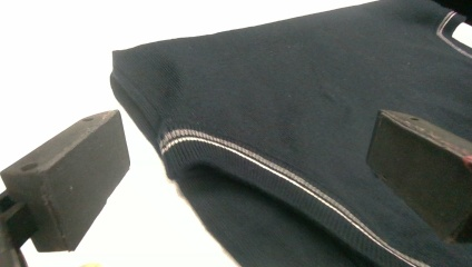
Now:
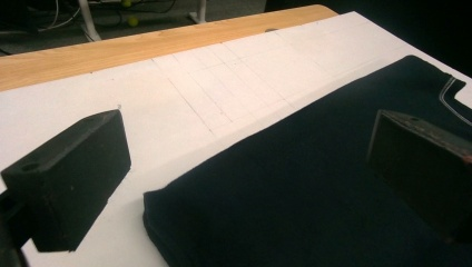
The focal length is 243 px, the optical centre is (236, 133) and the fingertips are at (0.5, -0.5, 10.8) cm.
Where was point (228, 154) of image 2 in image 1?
[208, 38]
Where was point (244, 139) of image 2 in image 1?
[226, 31]
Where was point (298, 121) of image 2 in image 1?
[286, 26]
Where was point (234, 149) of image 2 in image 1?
[214, 36]
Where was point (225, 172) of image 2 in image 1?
[203, 52]
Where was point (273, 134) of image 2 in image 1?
[257, 31]
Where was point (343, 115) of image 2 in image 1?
[335, 31]
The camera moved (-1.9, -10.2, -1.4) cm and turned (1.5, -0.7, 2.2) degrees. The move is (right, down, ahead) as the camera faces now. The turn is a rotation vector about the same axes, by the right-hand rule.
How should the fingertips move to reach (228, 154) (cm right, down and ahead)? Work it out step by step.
In image 1: (208, 38)
Lens distortion: small
With the camera's turn undone = (208, 38) rotated by (-1.5, 0.7, -2.2) degrees = (208, 46)
Shift in y = 46 - 154 = -108 px
Pixels from centre = 46 - 133 = -87 px
Depth = (focal length * move down - pixels from centre * move ahead) / shift = (243 * (-10.2) - (-87) * (-1.4)) / (-108) = (-2478.6 - 121.8) / (-108) = -2600.4 / (-108) = 24.1 cm
Right of the camera = (x - centre x) * depth / focal length = (228 - 236) * 24.1 / 243 = -0.8 cm
Down from the camera = (y - centre y) * depth / focal length = (154 - 133) * 24.1 / 243 = 2.1 cm
Offset = (right, down, depth) - fingertips = (-0.8, 2.1, 24.1) - (0.5, -0.5, 10.8) = (-1.3, 2.6, 13.3) cm
Between the fingers? no
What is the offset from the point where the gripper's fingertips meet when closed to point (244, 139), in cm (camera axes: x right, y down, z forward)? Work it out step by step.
In image 1: (226, 31)
Lens distortion: small
With the camera's turn undone = (226, 31) rotated by (-1.5, 0.7, -2.2) degrees = (225, 39)
Shift in y = 39 - 139 = -100 px
Pixels from centre = 39 - 133 = -94 px
Depth = (focal length * move down - pixels from centre * move ahead) / shift = (243 * (-10.2) - (-94) * (-1.4)) / (-100) = (-2478.6 - 131.6) / (-100) = -2610.2 / (-100) = 26.1 cm
Right of the camera = (x - centre x) * depth / focal length = (244 - 236) * 26.1 / 243 = 0.9 cm
Down from the camera = (y - centre y) * depth / focal length = (139 - 133) * 26.1 / 243 = 0.6 cm
Offset = (right, down, depth) - fingertips = (0.9, 0.6, 26.1) - (0.5, -0.5, 10.8) = (0.4, 1.1, 15.3) cm
Between the fingers? no
